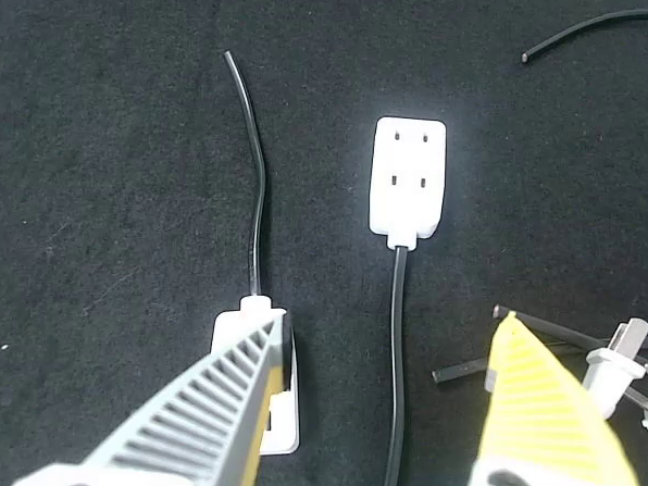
### Say which is nearer to the lens: pixel (x=427, y=269) or pixel (x=361, y=464).
Options: pixel (x=427, y=269) | pixel (x=361, y=464)
pixel (x=361, y=464)

### Say which is nearer to the lens: pixel (x=207, y=42) or pixel (x=100, y=376).
Options: pixel (x=100, y=376) | pixel (x=207, y=42)
pixel (x=100, y=376)

### Say which is nearer to the lens: pixel (x=74, y=50) or pixel (x=441, y=243).
Options: pixel (x=441, y=243) | pixel (x=74, y=50)
pixel (x=441, y=243)

### What's the depth to the black tabletop @ (x=108, y=150)?
Options: 41.2 centimeters | 22.3 centimeters
22.3 centimeters

### Give me the direct distance from the black tabletop @ (x=108, y=150) to pixel (x=441, y=243).
Options: 15.4 centimeters | 22.6 centimeters | 10.5 centimeters
15.4 centimeters

### How far back from the lens is pixel (x=351, y=87)?
Options: 16.2 centimeters | 24.0 centimeters | 35.7 centimeters
24.0 centimeters

### distance pixel (x=207, y=42) and pixel (x=361, y=464)
Options: 20.6 centimeters | 14.4 centimeters
20.6 centimeters

### Between pixel (x=100, y=376) and pixel (x=74, y=50), what's the distance?
Options: 30.9 centimeters | 4.6 centimeters | 16.4 centimeters | 8.7 centimeters
16.4 centimeters

